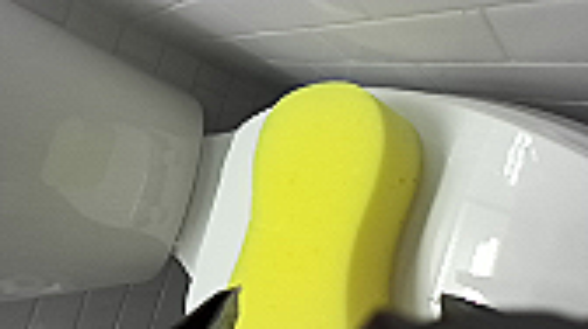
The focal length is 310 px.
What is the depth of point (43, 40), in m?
0.367
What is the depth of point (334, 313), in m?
0.180
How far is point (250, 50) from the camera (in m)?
0.455
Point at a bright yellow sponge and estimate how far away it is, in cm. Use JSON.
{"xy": [337, 155], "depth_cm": 20.1}
